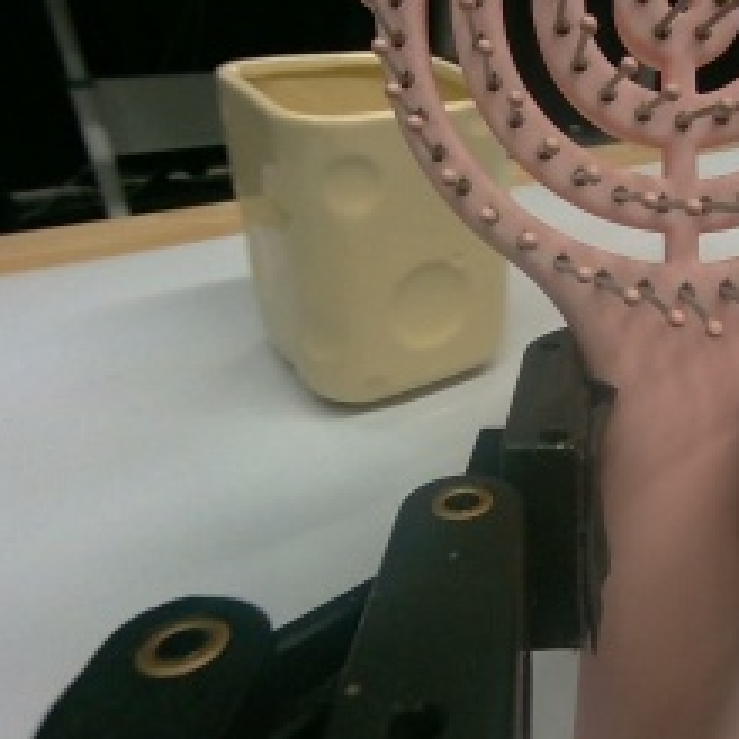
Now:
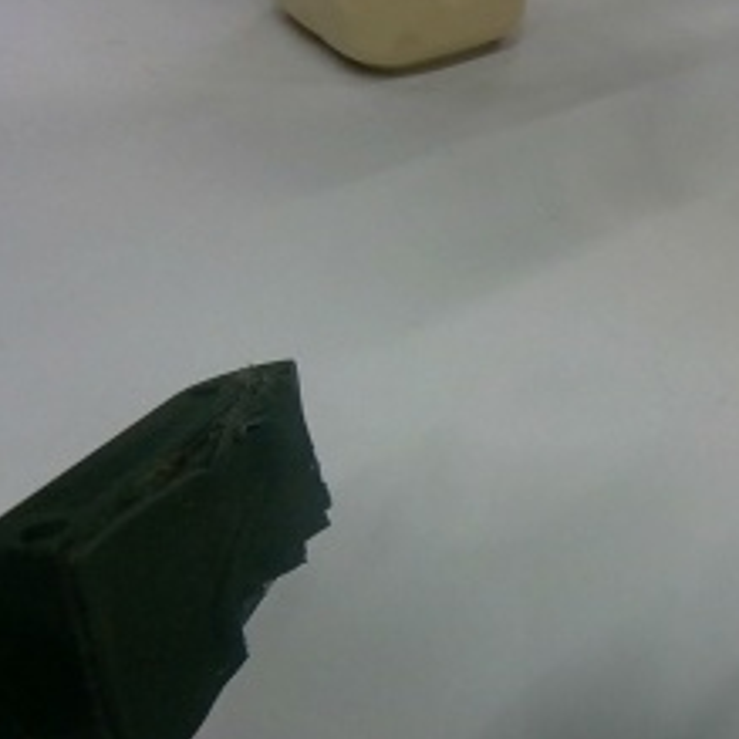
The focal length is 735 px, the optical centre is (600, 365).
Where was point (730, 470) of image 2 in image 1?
out of view
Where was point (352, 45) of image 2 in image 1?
[321, 386]
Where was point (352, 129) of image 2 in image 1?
[303, 474]
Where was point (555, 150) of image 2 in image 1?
hidden
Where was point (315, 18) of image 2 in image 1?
[293, 358]
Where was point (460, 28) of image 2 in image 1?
[431, 365]
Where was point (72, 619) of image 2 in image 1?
on the gripper
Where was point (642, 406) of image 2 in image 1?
out of view
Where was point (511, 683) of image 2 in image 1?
out of view
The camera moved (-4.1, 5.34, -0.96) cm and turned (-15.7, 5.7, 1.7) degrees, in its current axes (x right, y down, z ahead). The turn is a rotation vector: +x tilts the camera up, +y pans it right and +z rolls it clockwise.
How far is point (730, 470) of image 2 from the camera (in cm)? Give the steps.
Match in image 1: out of view, so can't triangulate
Estimated depth ≈ 17.7 cm
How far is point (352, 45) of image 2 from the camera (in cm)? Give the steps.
Match in image 1: (321, 386)
Lens distortion: small
Without the rotation = (321, 386) rotated by (15.7, -5.7, -1.7) degrees = (221, 187)
Shift in y = 187 - 45 = 142 px
Pixels from centre = 187 - 365 = -178 px
Depth = (focal length × move down - pixels from centre × move ahead) / shift = (735 × 5.34 - (-178) × (-0.96)) / 142 = (3924.9 - 170.88) / 142 = 3754.02 / 142 = 26.4 cm
